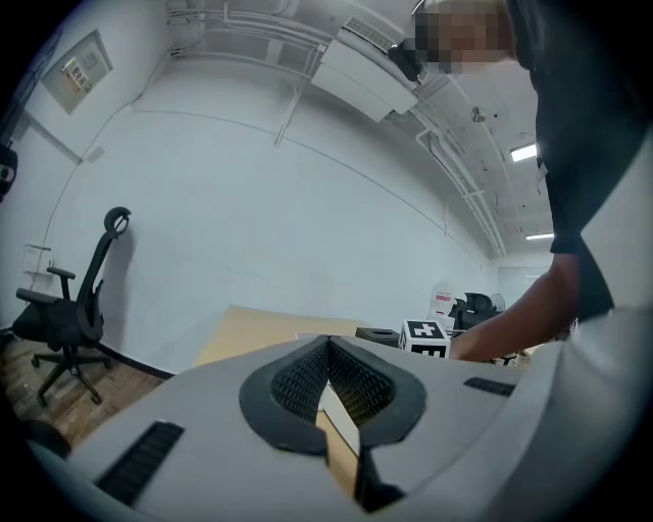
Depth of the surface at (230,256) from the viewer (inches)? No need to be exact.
36 inches
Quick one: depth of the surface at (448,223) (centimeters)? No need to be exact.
214 centimeters
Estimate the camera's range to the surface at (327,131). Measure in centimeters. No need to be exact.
127 centimeters
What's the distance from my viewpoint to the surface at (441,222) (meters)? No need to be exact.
2.04 meters
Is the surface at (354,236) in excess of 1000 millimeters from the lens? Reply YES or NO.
YES
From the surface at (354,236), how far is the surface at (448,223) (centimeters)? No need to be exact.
198 centimeters
